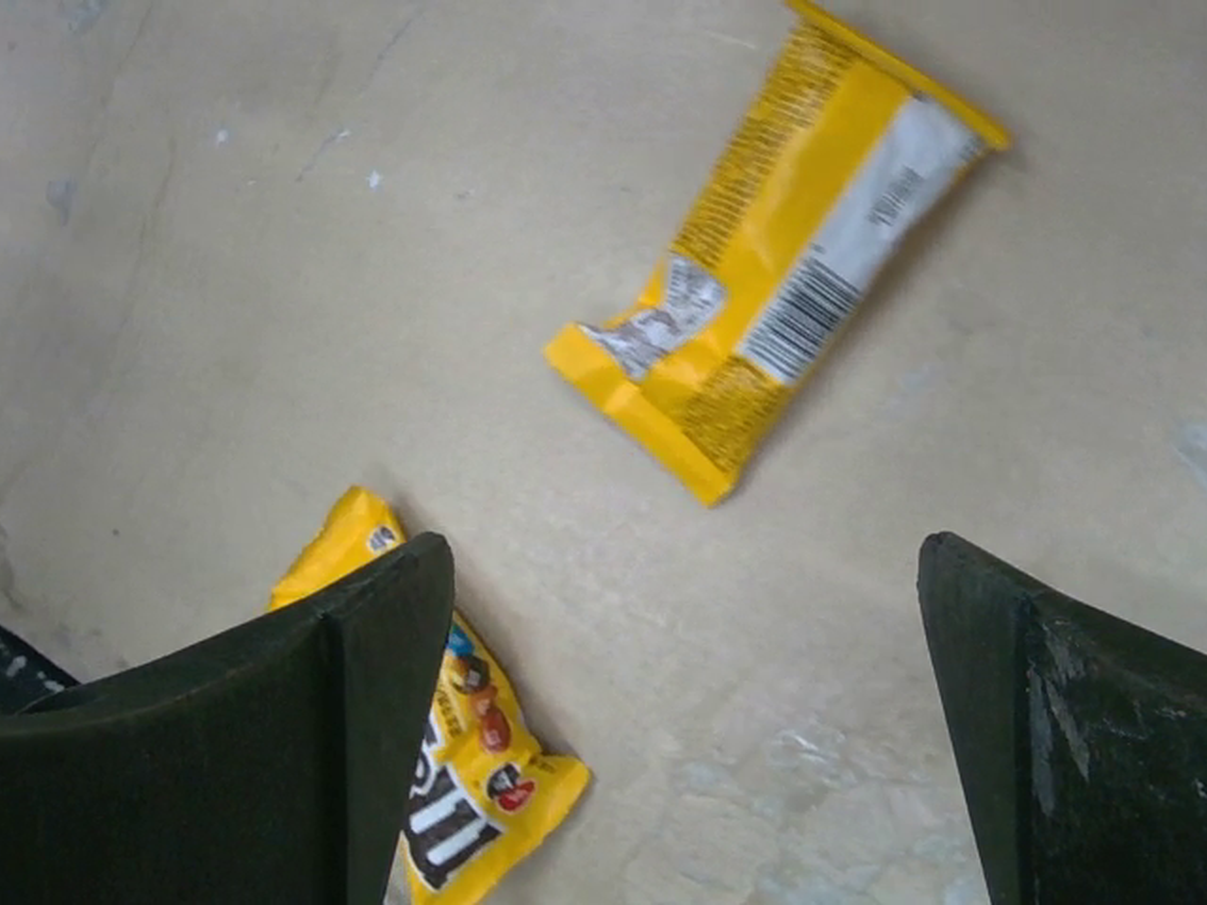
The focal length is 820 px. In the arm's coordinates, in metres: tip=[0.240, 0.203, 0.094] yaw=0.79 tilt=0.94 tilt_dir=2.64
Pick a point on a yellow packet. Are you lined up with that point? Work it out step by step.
Yellow packet: at (853, 146)
Spot straight below the gripper: (799, 517)
Error right in the picture ≈ 0.021 m
Error up in the picture ≈ 0.093 m
Picture right, in the arm's axes = (cos(yaw), sin(yaw)) = (cos(0.79), sin(0.79)) = (0.704, 0.710)
Picture up, in the arm's axes = (-sin(yaw), cos(yaw)) = (-0.710, 0.704)
Move = error right · picture right + error up · picture up = 0.021 · (0.704, 0.710) + 0.093 · (-0.710, 0.704) = (-0.051, 0.080) m
Target = tip + move = (0.240, 0.203) + (-0.051, 0.080) = (0.189, 0.283) m
Length of the move = √((-0.051)² + 0.080²) = 0.095 m
Lined up (within 0.02 m)? 0.095 ≥ 0.02, so no
